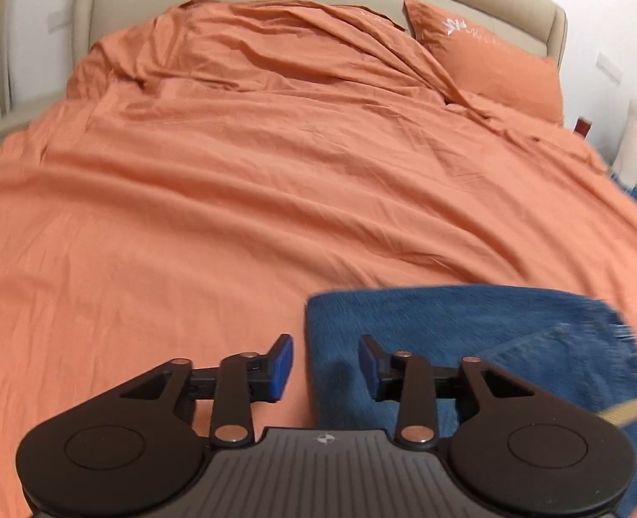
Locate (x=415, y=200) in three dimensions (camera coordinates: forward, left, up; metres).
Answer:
(0.370, -0.117, 0.071)

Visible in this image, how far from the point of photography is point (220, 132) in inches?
17.07

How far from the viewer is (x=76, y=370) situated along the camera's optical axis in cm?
15.9

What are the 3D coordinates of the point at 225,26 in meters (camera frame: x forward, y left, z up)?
(0.625, 0.243, 0.597)

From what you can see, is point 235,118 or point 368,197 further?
point 235,118

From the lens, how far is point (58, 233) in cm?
23.4

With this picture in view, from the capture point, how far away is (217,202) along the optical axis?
0.304 m

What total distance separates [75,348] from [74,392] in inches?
1.35

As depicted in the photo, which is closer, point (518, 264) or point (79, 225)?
point (79, 225)

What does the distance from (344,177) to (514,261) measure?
23.0 cm

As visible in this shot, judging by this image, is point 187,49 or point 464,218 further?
point 187,49

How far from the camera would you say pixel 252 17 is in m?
0.642

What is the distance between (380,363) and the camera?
0.344ft

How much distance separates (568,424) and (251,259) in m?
0.246

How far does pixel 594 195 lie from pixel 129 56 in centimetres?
122.9

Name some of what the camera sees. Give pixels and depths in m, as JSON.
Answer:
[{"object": "pillow", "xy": [489, 63], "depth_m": 0.830}, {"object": "orange bedspread", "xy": [282, 195], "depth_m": 0.327}]

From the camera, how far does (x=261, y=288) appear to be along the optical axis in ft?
0.787

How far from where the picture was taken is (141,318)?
20.1 cm
